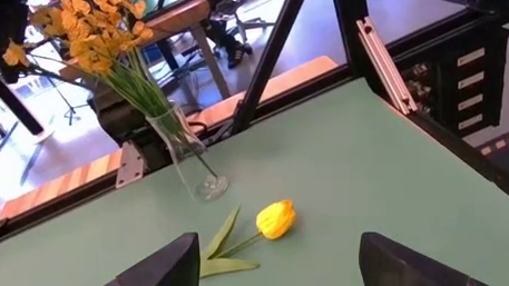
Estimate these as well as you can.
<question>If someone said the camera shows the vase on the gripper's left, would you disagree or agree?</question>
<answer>agree</answer>
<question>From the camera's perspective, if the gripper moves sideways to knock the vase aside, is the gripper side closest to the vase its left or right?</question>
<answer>left</answer>
